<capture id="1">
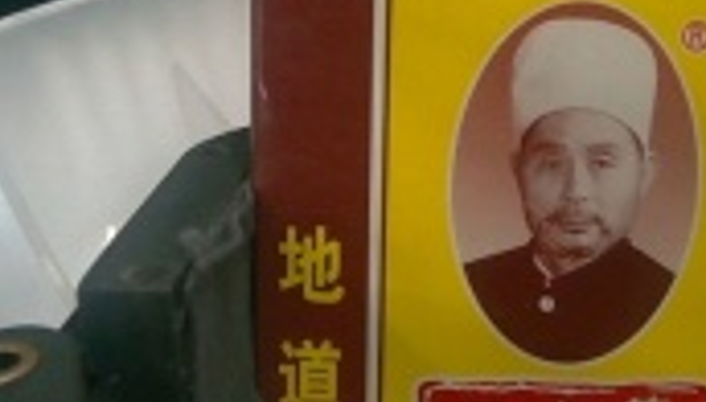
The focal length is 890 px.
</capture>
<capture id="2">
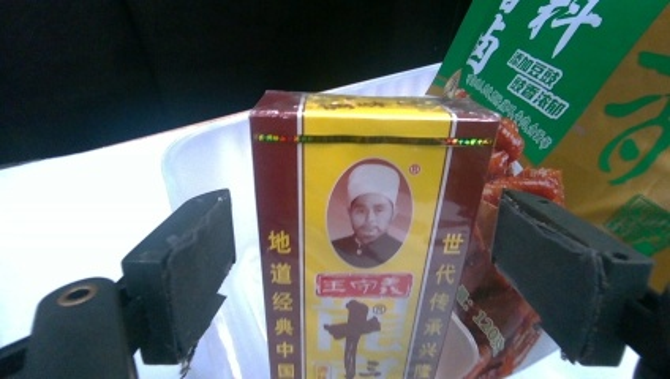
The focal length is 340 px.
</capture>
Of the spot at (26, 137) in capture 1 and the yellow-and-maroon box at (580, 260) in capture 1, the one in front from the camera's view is the yellow-and-maroon box at (580, 260) in capture 1.
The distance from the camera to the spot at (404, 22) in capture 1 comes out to 78 millimeters.
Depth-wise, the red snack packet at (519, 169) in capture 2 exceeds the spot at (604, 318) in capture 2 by 66 millimeters.
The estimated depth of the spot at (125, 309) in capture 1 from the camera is 71 millimeters.
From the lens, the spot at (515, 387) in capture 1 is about 84 millimeters away.
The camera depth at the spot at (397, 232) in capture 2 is 92 millimeters.
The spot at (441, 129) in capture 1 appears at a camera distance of 79 millimeters.
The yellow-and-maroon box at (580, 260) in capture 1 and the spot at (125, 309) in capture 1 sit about 39 millimeters from each other.
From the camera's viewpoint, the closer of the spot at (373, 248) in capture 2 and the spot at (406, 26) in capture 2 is the spot at (373, 248) in capture 2.
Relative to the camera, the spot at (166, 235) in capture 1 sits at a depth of 78 millimeters.
